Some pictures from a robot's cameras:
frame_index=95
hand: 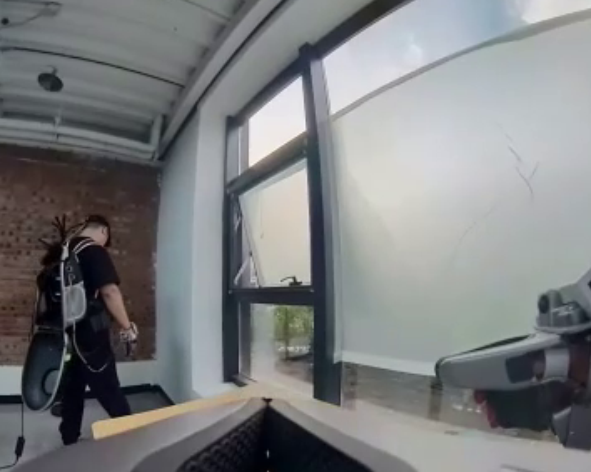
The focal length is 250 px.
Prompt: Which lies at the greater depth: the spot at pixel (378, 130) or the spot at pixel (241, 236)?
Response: The spot at pixel (241, 236).

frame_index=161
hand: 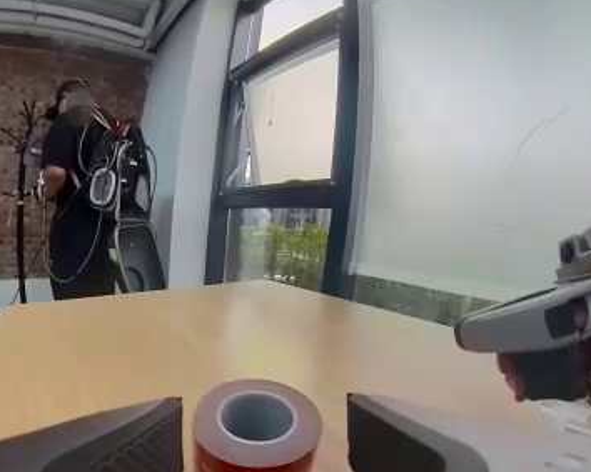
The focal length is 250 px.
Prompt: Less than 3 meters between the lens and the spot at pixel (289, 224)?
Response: Yes.

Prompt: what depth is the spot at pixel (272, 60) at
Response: ~1.33 meters.

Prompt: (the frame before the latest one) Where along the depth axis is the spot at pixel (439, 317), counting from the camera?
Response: ~0.88 meters.

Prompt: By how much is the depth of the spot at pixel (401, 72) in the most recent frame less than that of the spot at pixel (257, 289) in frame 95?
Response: 0.65 meters.

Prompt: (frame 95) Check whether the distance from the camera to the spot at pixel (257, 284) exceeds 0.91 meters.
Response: Yes.

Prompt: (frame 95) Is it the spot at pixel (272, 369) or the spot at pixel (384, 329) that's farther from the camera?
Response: The spot at pixel (272, 369).

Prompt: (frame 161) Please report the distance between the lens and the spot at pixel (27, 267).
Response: ~1.44 meters.

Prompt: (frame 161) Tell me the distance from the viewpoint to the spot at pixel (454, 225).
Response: ~0.79 meters.

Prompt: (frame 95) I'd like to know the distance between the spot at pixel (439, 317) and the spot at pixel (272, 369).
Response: ~1.21 meters.

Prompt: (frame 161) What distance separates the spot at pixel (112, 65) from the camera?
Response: ~1.85 meters.

